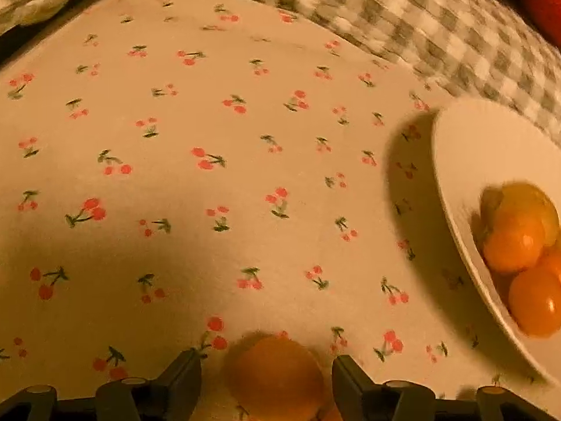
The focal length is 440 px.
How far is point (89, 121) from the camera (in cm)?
19.3
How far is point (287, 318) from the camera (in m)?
0.185
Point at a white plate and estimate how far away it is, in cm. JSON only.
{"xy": [483, 145], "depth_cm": 25.5}
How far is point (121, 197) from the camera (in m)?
0.182
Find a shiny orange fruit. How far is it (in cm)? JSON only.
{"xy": [535, 292], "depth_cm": 17.9}
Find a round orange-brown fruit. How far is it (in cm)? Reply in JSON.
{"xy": [277, 381], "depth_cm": 14.8}
